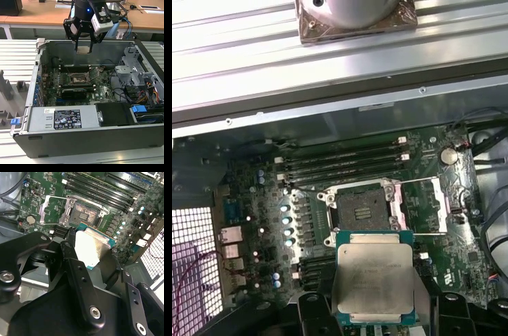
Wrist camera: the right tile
Which one is more distant from the lens: the flat silvery square cpu @ <374, 279> or the point at <177, 155>? Answer in JSON.
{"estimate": "point at <177, 155>"}
Find the depth of the point at <374, 169>. Use m. Answer in JSON.
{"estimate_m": 0.335}
What's the straight distance from the flat silvery square cpu @ <374, 279> over to the point at <468, 259>? Use m. Answer in JSON.
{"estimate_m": 0.215}
What's the camera depth reading for the point at <495, 47>? Use m. Answer in JSON.
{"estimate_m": 0.354}
